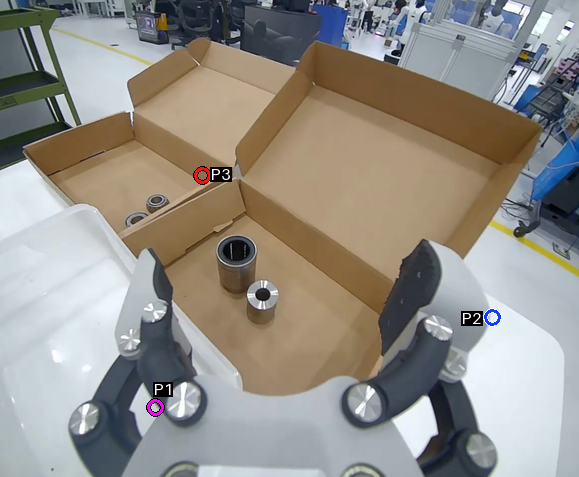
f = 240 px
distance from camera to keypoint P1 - 24.2 centimeters
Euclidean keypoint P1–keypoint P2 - 47.3 centimeters
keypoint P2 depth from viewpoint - 35.8 centimeters
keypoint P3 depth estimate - 45.5 centimeters
